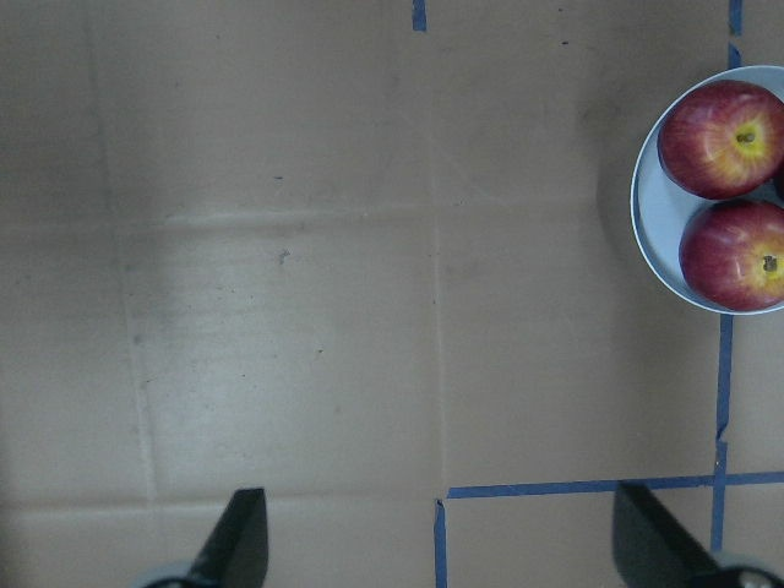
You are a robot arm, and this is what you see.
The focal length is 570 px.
Query: In this picture, the apple located at (719, 143) is left of the gripper or right?
Result: right
Query: Give me the depth of the apple located at (719, 143). In inches, please.
Result: 14.5
Query: To have my jaws aim straight at the apple located at (719, 143), which way in my camera view: up or down?
Result: up
